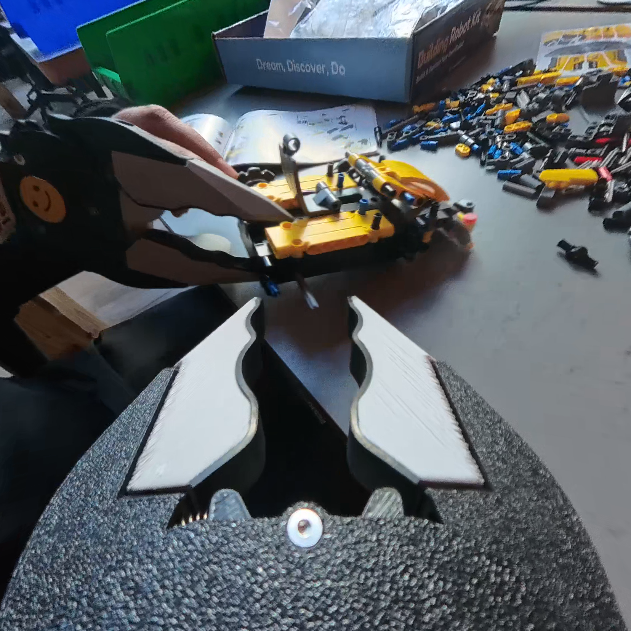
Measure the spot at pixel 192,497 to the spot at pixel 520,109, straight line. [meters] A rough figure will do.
0.41 metres
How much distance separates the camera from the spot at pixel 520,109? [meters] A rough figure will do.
0.31 metres
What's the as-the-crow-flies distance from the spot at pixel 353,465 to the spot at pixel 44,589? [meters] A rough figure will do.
0.06 metres
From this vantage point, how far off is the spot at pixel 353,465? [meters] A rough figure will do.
0.08 metres
